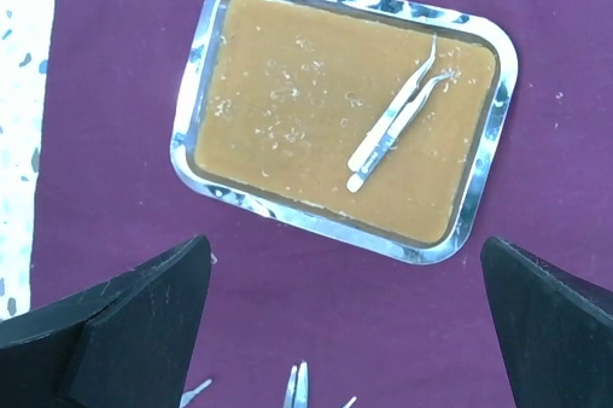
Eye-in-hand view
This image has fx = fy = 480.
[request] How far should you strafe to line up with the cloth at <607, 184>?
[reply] 18.8 centimetres to the right
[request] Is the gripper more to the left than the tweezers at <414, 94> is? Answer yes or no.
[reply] yes
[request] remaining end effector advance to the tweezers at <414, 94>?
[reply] about 21.3 centimetres
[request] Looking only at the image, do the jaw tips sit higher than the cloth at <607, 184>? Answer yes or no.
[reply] no
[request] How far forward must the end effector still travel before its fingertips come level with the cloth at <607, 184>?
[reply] about 14.2 centimetres
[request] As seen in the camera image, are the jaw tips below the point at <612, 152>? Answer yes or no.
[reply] yes
